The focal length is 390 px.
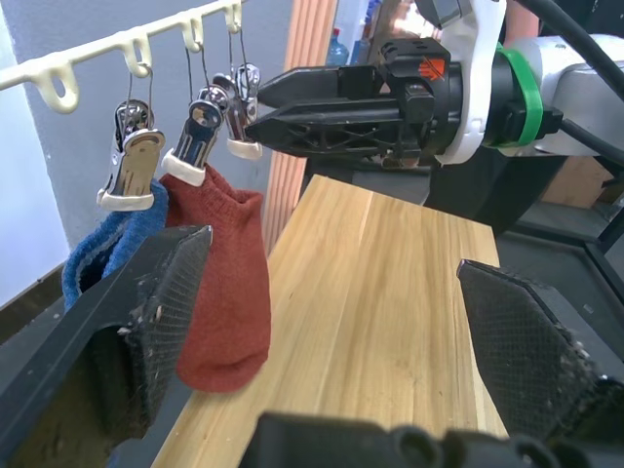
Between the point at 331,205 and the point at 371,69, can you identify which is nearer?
the point at 371,69

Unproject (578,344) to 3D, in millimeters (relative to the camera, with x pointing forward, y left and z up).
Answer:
(65, -46, -19)

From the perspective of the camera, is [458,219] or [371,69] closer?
[371,69]

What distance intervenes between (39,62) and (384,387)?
1.114ft

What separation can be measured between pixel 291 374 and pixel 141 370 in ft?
1.053

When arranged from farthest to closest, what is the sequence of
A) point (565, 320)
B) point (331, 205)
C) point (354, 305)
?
1. point (331, 205)
2. point (354, 305)
3. point (565, 320)

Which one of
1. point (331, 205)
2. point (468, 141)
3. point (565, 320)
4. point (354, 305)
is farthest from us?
point (331, 205)

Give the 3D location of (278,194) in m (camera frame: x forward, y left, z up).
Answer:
(0.568, 0.046, 0.057)

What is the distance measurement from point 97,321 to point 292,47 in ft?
1.484

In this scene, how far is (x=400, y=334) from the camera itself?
395 mm

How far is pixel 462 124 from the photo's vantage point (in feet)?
0.615

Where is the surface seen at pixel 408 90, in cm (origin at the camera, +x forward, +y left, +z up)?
(17.4, -4.5, 6.5)

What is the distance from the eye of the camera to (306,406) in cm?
34.0

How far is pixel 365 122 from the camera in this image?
17.5 centimetres

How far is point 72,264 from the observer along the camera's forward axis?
0.163 metres

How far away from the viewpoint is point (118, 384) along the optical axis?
65 millimetres

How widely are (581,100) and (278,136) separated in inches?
6.23

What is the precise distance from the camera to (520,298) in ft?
0.259

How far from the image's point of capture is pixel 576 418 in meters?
0.062

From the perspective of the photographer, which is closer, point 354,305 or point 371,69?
point 371,69

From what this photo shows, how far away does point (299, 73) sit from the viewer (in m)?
0.210

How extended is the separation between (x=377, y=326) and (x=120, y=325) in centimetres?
36.9
